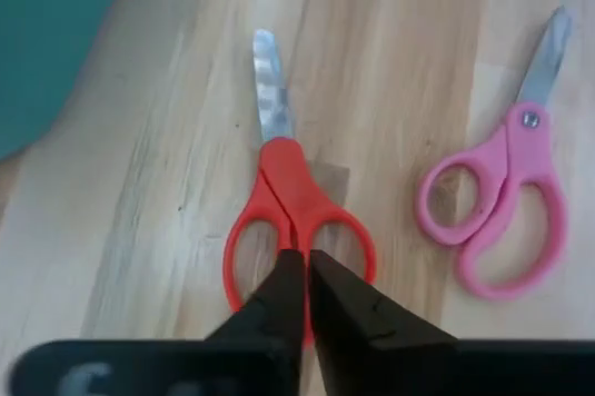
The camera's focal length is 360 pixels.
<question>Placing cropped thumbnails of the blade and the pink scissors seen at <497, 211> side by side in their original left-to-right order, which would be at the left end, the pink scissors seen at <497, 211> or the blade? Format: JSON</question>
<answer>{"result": "the blade"}</answer>
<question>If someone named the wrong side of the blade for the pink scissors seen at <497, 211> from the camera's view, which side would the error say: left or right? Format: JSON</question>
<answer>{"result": "left"}</answer>
